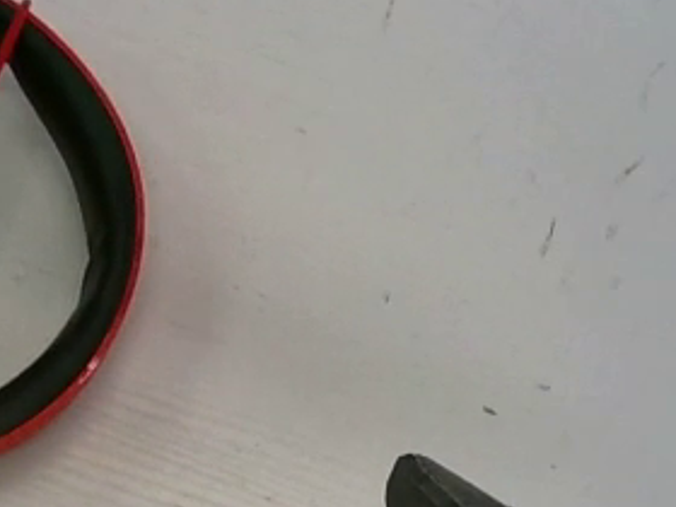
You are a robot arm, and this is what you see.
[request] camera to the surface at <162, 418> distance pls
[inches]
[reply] 12.0 in
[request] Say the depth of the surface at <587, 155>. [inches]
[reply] 14.8 in
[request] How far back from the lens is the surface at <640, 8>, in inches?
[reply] 15.9 in
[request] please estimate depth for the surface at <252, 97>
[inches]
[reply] 13.9 in
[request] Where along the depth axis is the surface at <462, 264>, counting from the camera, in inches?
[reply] 13.7 in
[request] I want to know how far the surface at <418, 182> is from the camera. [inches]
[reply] 14.0 in
